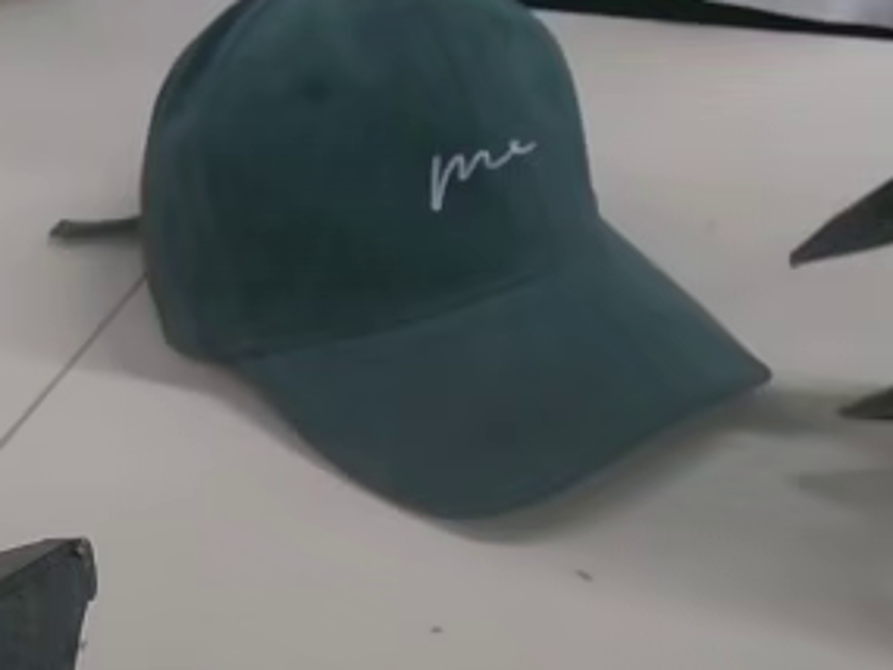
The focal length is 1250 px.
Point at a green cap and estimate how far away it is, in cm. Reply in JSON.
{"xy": [399, 236], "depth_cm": 40.2}
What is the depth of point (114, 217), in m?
0.52
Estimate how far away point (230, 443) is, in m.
0.41
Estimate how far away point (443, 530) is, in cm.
37.3
